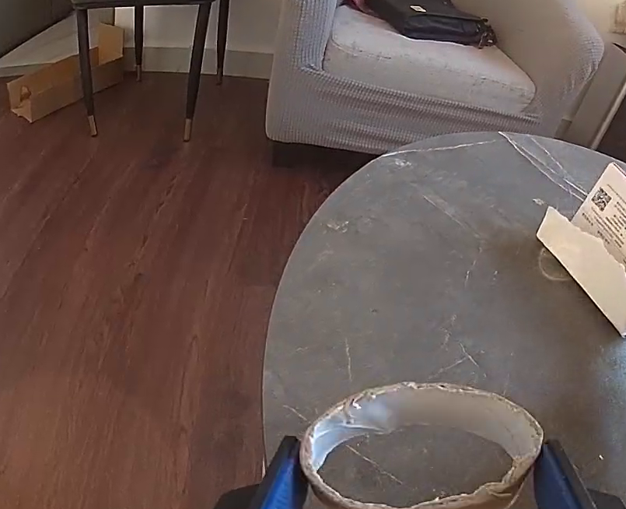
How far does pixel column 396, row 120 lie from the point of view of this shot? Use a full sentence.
In this image, the depth of pixel column 396, row 120 is roughly 102.0cm.
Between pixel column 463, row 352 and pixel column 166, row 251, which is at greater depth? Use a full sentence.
Seen from the camera, of pixel column 463, row 352 and pixel column 166, row 251 the further one is pixel column 166, row 251.
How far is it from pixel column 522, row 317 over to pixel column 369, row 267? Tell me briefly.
Straight-line distance, pixel column 522, row 317 to pixel column 369, row 267: 7.4cm.
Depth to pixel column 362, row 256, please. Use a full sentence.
From the viewpoint of this photo, pixel column 362, row 256 is 21.7cm away.
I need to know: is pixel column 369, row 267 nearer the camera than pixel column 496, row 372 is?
no
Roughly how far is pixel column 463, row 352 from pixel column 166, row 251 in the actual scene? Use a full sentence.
The distance of pixel column 463, row 352 from pixel column 166, row 251 is about 84.7cm.
